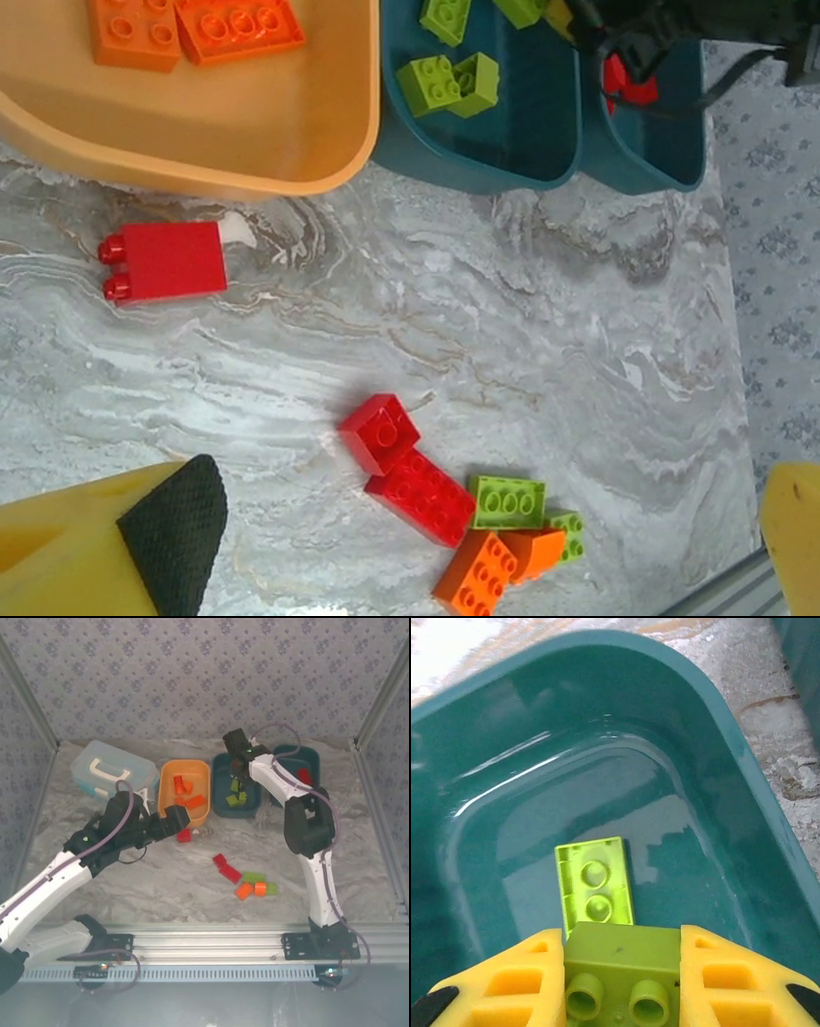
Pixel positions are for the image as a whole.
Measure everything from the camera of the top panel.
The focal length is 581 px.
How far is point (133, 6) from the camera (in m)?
0.26
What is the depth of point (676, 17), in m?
0.27
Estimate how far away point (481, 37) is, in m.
0.44
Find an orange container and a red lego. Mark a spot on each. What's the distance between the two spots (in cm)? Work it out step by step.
Orange container: pixel (295, 144), depth: about 31.3 cm
Red lego: pixel (166, 262), depth: about 24.2 cm
Offset in the image plane: about 7.3 cm
Depth offset = 31.3 - 24.2 = 7.1 cm
Total distance = sqrt(offset in the image plane^2 + depth offset^2) = sqrt(7.3^2 + 7.1^2) = 10.2 cm
